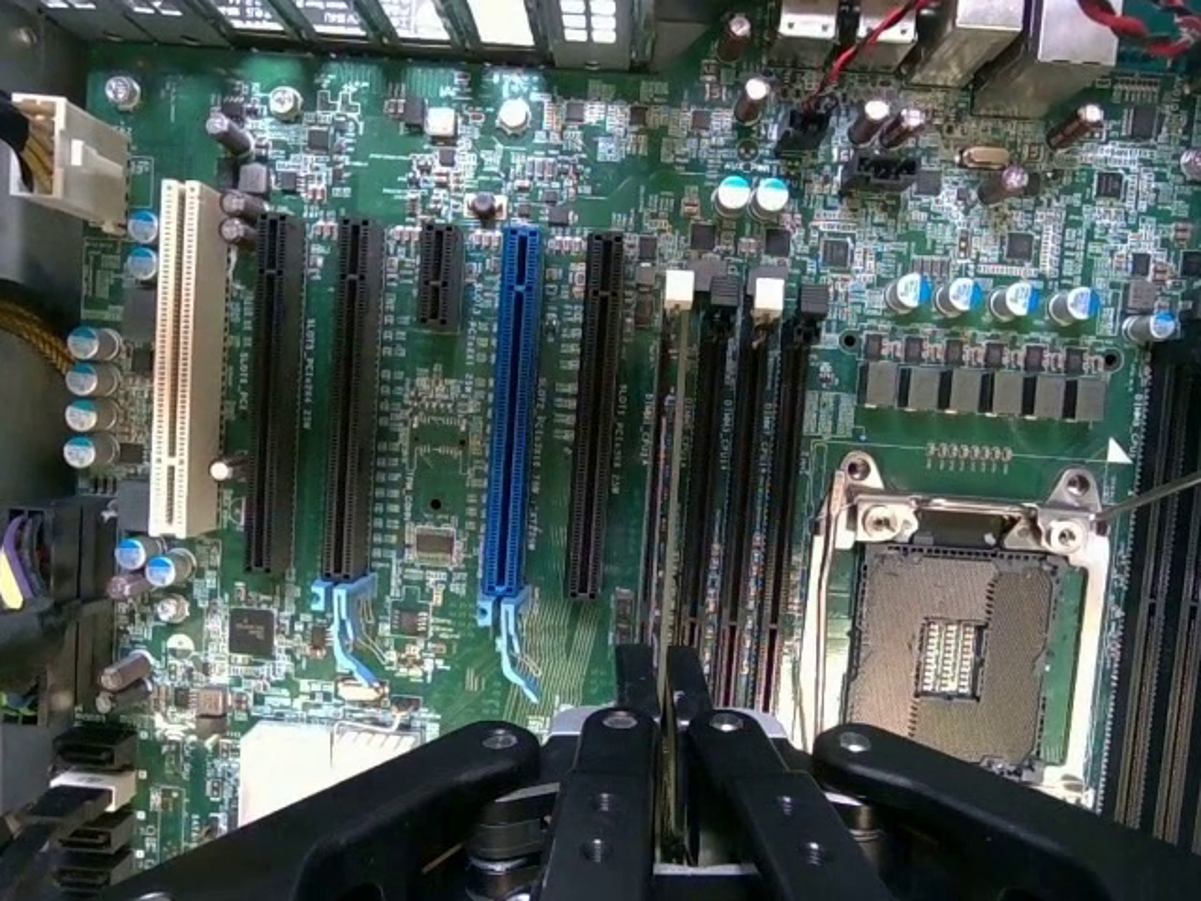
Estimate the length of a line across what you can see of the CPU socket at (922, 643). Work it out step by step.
Actual size ≈ 4.9 cm
Edge pixels: (855, 632), (1042, 663)
Apparent size = √((1042 - 855)² + (663 - 632)²) = 190 px
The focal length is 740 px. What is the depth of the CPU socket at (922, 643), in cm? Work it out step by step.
Distance = focal length · actual size / apparent size = 740 · 4.9 / 190 = 19.1 cm
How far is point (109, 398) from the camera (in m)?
0.19
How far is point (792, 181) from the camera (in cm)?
18.5
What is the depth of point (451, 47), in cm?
18.1
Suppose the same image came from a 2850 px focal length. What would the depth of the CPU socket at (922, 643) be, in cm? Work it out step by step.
Distance = focal length · actual size / apparent size = 2850 · 4.9 / 190 = 73.5 cm
